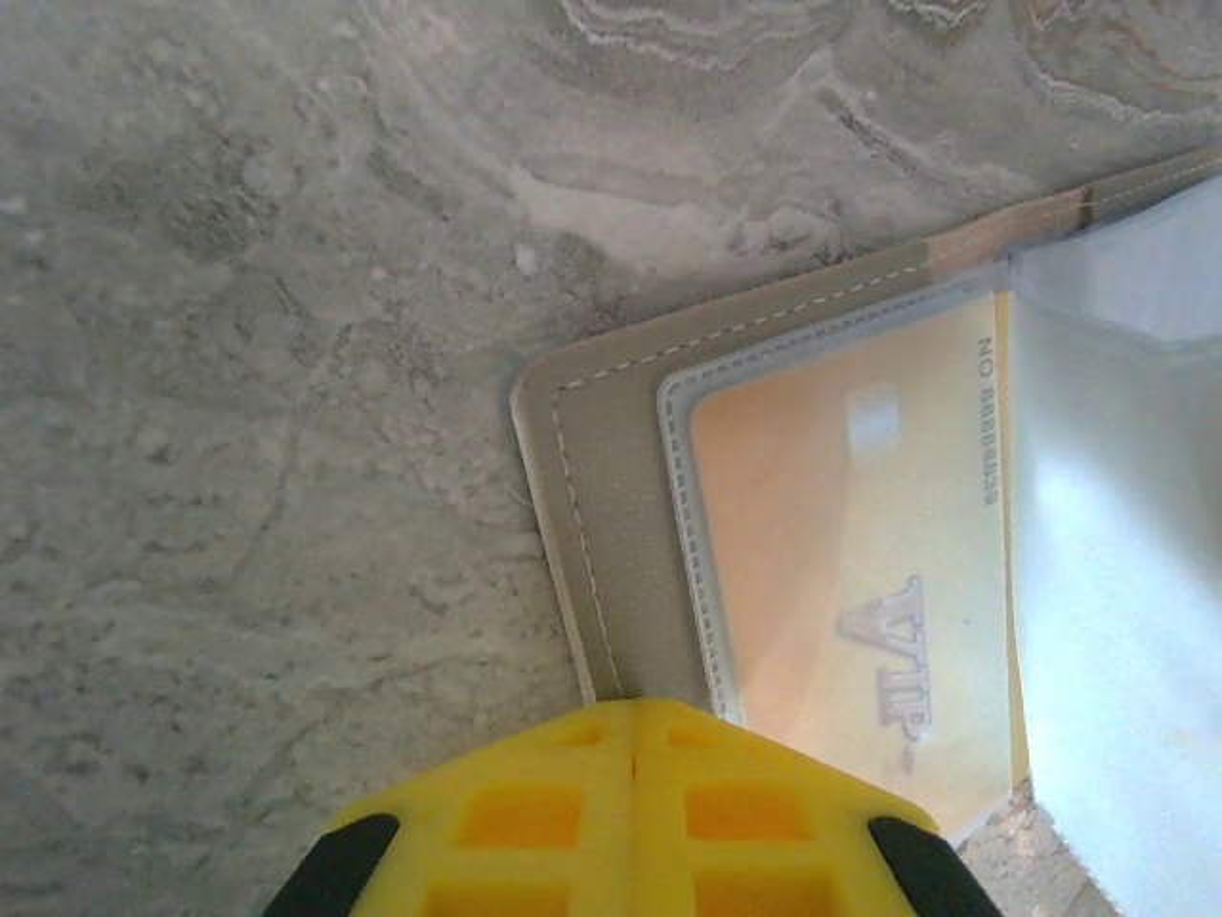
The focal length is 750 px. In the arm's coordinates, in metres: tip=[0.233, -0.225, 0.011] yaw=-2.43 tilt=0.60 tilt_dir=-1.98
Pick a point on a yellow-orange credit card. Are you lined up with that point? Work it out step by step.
Yellow-orange credit card: at (821, 554)
Where the gripper would land if lowered straight down: (619, 731)
Offset right in the picture ≈ 0.027 m
Offset up in the picture ≈ 0.020 m
Picture right, in the arm's axes = (cos(yaw), sin(yaw)) = (cos(-2.43), sin(-2.43)) = (-0.757, -0.653)
Picture up, in the arm's axes = (-sin(yaw), cos(yaw)) = (0.653, -0.757)
Move = offset right · picture right + offset up · picture up = 0.027 · (-0.757, -0.653) + 0.020 · (0.653, -0.757) = (-0.007, -0.033) m
New position = tip + move = (0.233, -0.225) + (-0.007, -0.033) = (0.226, -0.258) m
Distance to move = √((-0.007)² + (-0.033)²) = 0.034 m
Lined up (within 0.02 m)? 0.034 ≥ 0.02, so no
